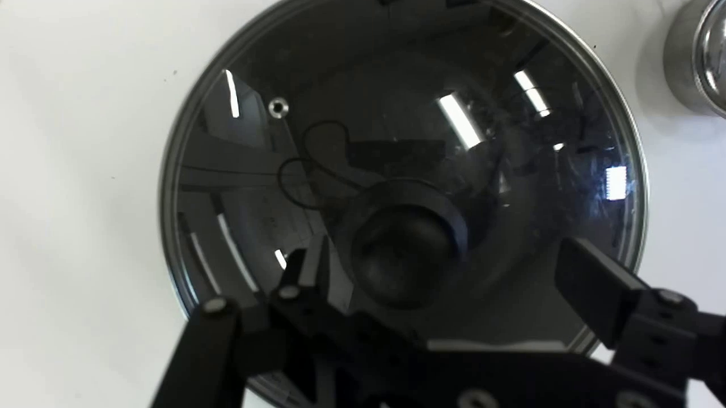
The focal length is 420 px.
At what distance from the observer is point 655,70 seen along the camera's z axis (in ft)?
1.014

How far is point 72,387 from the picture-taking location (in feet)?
1.244

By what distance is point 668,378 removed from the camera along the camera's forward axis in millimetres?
81

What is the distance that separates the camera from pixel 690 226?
13.07 inches

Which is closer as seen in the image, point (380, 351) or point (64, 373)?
point (380, 351)

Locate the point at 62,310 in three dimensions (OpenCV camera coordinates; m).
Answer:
(-0.264, 0.092, 0.366)

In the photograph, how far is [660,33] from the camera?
0.997 feet

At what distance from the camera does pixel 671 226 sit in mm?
332

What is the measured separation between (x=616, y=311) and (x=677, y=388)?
0.170ft

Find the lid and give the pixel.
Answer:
(397, 107)

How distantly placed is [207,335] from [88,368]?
368 millimetres

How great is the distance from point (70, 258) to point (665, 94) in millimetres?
497

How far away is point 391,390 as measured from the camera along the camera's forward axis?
0.258 feet

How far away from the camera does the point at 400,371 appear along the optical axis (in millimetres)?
82

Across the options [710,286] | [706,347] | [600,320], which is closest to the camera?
[706,347]

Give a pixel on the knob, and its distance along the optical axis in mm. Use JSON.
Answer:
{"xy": [402, 258], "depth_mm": 166}

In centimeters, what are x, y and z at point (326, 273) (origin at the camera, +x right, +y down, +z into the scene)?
(-1.2, 2.2, 13.6)

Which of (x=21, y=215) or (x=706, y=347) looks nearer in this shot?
(x=706, y=347)

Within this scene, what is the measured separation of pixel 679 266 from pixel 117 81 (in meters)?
0.475
